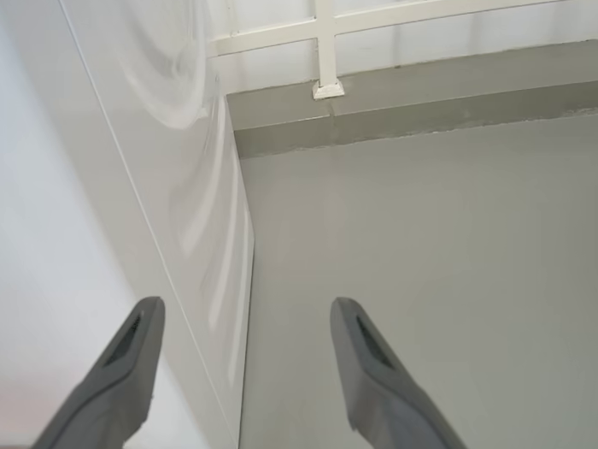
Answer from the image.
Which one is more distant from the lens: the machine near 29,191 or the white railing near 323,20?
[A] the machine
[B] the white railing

B

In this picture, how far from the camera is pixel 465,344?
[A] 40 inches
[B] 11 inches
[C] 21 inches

C

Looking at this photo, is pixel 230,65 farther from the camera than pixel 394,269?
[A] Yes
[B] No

A

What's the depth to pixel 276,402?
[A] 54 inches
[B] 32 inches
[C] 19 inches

C

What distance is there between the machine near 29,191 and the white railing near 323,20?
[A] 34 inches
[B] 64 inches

A

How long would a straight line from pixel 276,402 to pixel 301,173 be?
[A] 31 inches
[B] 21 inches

B

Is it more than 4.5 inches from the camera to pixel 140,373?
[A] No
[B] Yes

A

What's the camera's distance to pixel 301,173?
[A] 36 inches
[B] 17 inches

A

